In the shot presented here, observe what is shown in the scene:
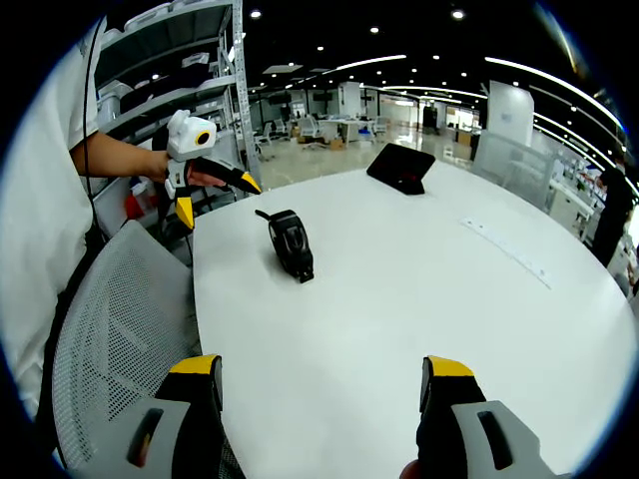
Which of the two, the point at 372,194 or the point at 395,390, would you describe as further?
the point at 372,194

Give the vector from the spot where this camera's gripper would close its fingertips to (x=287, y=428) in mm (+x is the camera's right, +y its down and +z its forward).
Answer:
(-38, 111, 27)

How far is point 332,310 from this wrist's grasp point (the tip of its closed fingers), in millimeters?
143

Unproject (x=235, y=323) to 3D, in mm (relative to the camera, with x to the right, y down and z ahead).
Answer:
(-116, 95, 256)

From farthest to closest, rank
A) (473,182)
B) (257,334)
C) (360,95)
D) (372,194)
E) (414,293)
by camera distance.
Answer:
(360,95)
(473,182)
(372,194)
(414,293)
(257,334)

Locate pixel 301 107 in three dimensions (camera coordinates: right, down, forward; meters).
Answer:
(-0.555, -3.943, 4.703)

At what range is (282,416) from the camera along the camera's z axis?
0.535ft

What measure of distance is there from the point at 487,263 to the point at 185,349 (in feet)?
1.730

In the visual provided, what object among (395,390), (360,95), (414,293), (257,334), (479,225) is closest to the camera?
(395,390)

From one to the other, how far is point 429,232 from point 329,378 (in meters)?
0.339

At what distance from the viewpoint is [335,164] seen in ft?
9.832

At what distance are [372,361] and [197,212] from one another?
106.1 cm

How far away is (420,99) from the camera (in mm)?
4262

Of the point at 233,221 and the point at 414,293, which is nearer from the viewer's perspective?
the point at 414,293

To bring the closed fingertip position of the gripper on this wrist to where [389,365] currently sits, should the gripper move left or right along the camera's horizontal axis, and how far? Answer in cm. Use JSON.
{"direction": "right", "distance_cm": 7.2}

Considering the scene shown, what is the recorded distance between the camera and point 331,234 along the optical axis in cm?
40.4

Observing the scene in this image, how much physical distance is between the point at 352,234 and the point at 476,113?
5872 mm

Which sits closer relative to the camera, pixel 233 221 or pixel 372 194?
pixel 233 221

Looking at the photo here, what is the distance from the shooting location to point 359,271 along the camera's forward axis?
12.56 inches

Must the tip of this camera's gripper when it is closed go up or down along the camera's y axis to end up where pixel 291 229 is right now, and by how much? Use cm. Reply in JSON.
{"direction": "up", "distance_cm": 9.7}

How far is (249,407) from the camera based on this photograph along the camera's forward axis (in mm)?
169

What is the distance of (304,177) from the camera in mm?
2586

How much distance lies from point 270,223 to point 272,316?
14.2 centimetres

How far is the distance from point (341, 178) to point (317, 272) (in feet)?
1.391

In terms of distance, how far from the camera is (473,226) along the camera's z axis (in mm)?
403

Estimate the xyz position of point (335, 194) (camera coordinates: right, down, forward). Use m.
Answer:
(0.038, -0.157, 0.546)

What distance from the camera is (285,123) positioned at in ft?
15.485
